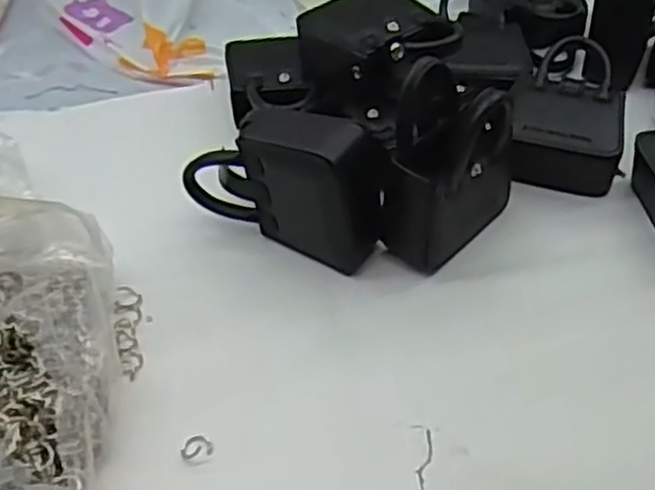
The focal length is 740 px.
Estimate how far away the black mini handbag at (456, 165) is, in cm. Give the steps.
Endpoints: (449, 70), (419, 272)
True span ≈ 10.5 cm
Span in the image = √((449 - 419)² + (272 - 70)²) = 204 px
Depth = focal length · true span / span in the image = 740 · 10.5 / 204 = 38.1 cm
